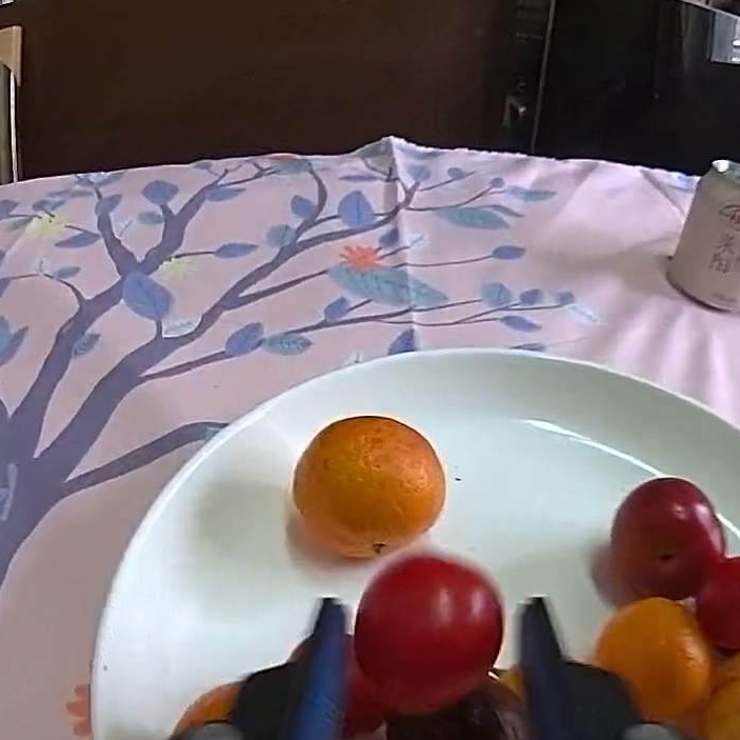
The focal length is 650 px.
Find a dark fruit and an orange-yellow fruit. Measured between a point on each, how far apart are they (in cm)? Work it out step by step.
Dark fruit: pixel (664, 533), depth ≈ 19.3 cm
Orange-yellow fruit: pixel (366, 481), depth ≈ 18.5 cm
Offset in the image plane ≈ 9.3 cm
Depth offset = 19.3 − 18.5 = 0.8 cm
Straight-line distance = √(offset in the image plane² + depth offset²) = √(9.3² + 0.8²) = 9.3 cm
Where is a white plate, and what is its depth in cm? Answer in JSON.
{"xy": [542, 443], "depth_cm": 25.4}
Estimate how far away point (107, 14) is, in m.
0.739
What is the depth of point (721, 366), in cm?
34.2
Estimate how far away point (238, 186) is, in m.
0.417
